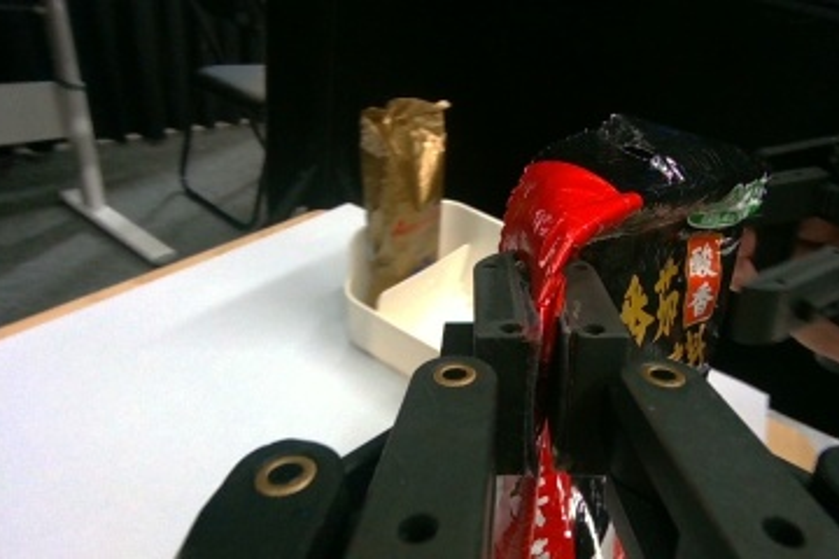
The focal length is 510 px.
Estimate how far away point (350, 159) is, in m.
1.364
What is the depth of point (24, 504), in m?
0.258
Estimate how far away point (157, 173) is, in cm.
187.3
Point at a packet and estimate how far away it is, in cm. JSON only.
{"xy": [402, 126], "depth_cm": 35.8}
